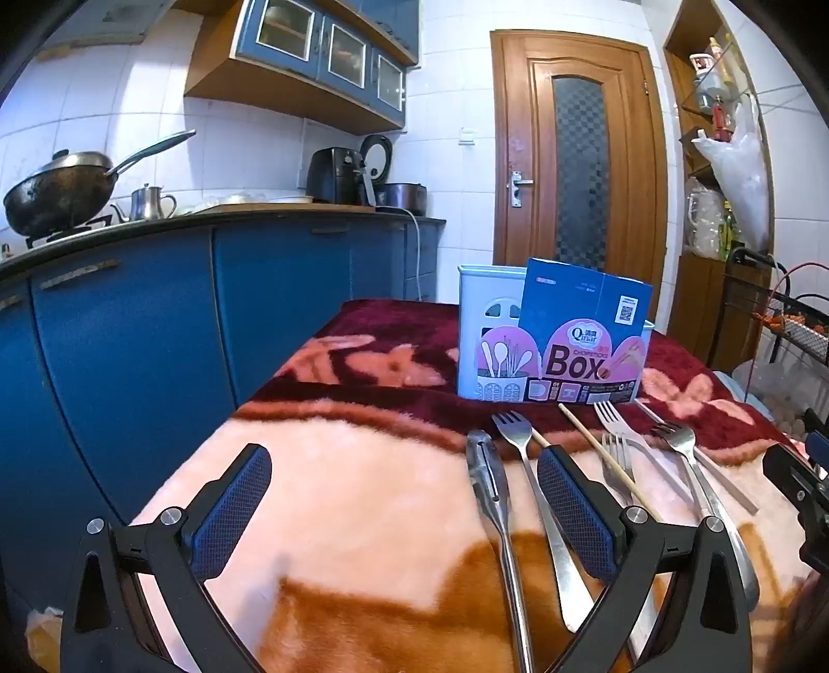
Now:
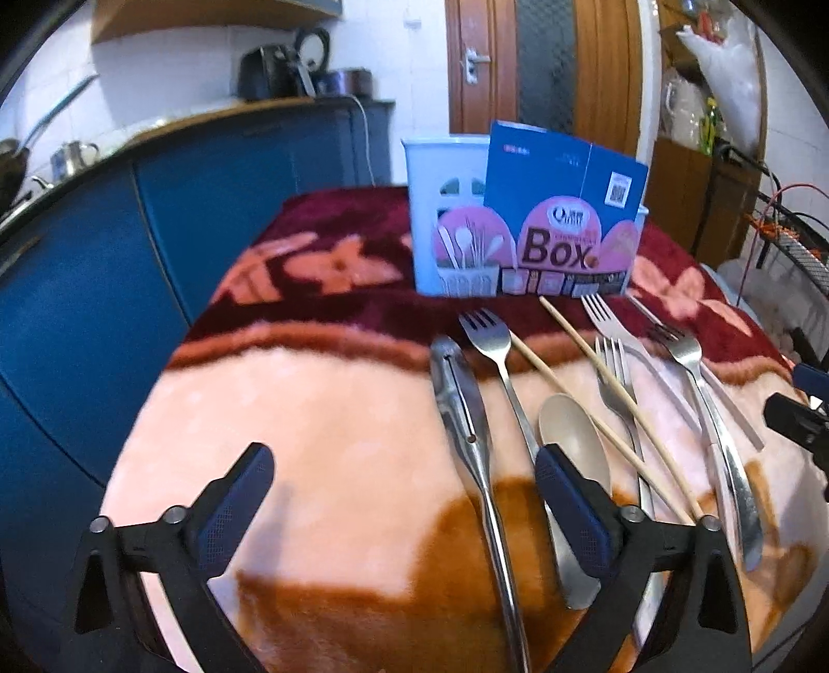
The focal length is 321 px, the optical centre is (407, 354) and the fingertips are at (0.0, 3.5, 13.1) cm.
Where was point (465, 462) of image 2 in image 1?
[488, 516]
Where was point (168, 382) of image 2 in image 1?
[234, 426]
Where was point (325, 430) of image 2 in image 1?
[377, 485]
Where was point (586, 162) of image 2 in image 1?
[600, 289]
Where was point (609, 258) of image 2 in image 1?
[618, 369]
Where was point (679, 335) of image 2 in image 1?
[677, 428]
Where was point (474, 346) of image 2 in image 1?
[503, 436]
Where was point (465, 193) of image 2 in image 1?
[504, 315]
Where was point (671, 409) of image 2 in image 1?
[667, 487]
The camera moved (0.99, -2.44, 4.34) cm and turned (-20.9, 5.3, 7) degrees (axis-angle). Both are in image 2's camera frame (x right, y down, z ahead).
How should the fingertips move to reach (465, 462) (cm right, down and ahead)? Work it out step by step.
Match in image 1: (488, 516)
Lens distortion: too large to triangulate
Depth ≈ 12.9 cm
Right of the camera ≈ 2.4 cm
Down from the camera ≈ 4.6 cm
From the fingertips = (right, down, depth) - fingertips = (2.4, 4.6, 12.9) - (0.0, 3.5, 13.1) = (2.4, 1.1, -0.2) cm
If I closed now, would that point be between the fingertips? maybe
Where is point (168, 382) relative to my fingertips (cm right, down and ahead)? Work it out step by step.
Match in image 1: (234, 426)
Lens distortion: too large to triangulate
Depth ≈ 17.2 cm
Right of the camera ≈ -16.2 cm
Down from the camera ≈ 1.9 cm
From the fingertips = (right, down, depth) - fingertips = (-16.2, 1.9, 17.2) - (0.0, 3.5, 13.1) = (-16.2, -1.6, 4.1) cm
If I closed now, would that point be between the fingertips? no
